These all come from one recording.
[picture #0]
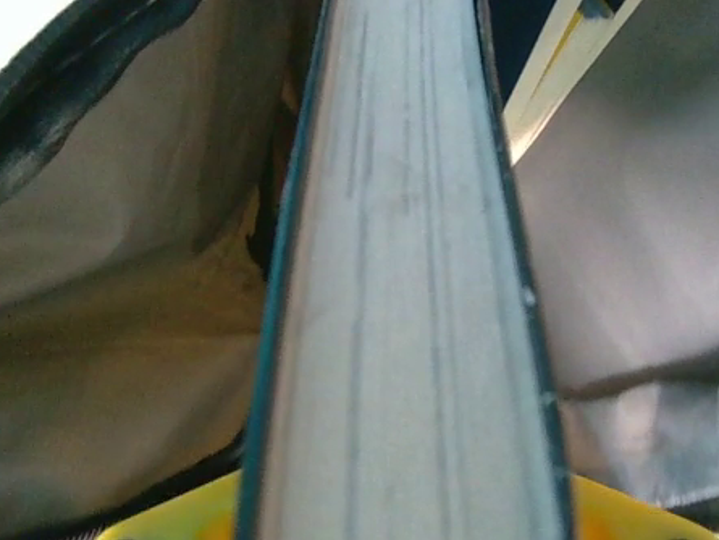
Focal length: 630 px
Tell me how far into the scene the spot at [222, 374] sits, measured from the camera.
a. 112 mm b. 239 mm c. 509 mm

b. 239 mm

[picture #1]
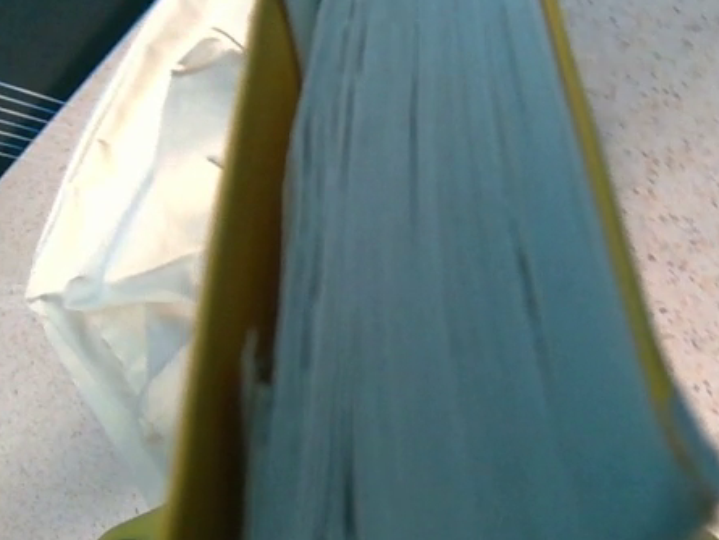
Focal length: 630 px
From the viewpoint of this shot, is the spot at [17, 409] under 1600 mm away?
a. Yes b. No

a. Yes

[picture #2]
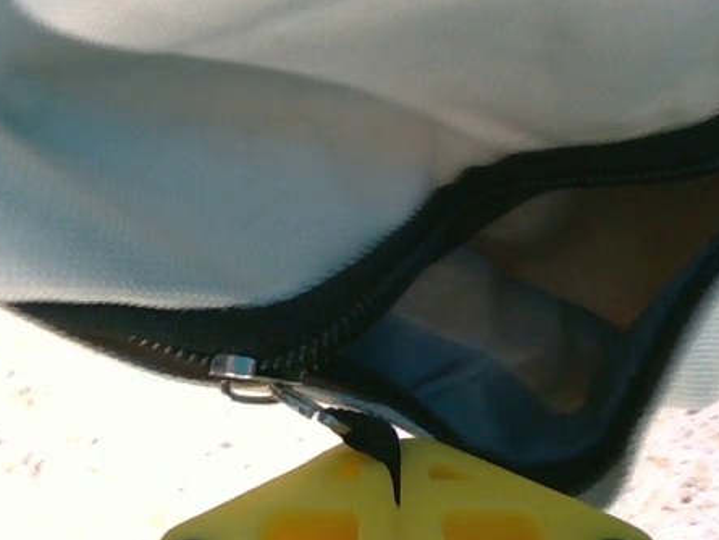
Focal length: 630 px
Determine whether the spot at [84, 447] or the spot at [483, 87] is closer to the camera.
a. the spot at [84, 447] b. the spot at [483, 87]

b. the spot at [483, 87]

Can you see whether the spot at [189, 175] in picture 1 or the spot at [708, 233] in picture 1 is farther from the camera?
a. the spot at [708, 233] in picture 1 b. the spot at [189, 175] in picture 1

b. the spot at [189, 175] in picture 1

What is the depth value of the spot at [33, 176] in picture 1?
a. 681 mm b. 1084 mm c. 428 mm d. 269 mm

a. 681 mm

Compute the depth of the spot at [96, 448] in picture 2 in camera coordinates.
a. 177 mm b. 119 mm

a. 177 mm

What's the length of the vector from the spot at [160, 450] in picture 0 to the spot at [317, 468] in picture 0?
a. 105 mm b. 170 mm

b. 170 mm

